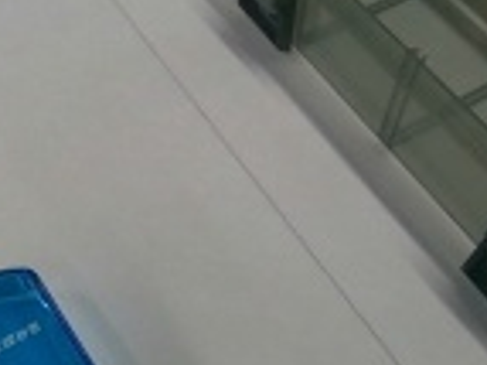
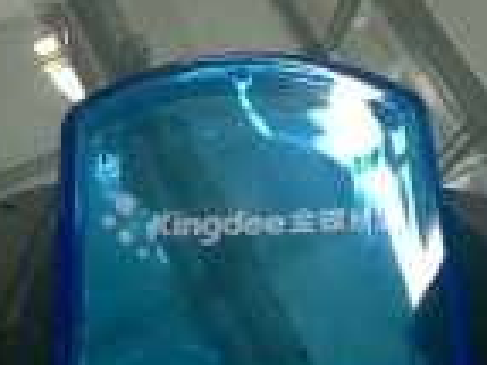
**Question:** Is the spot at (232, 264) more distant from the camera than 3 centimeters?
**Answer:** Yes.

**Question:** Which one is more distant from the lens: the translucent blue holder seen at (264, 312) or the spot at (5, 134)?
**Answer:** spot at (5, 134)

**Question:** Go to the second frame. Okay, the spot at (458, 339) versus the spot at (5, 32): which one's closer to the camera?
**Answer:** spot at (458, 339)

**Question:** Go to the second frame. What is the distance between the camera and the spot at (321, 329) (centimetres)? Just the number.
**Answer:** 7.8

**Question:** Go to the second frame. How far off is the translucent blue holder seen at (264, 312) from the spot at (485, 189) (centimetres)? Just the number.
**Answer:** 13.6

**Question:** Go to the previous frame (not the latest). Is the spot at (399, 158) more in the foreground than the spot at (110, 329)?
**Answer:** No.

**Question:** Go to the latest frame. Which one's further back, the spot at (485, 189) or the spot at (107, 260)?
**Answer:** spot at (485, 189)

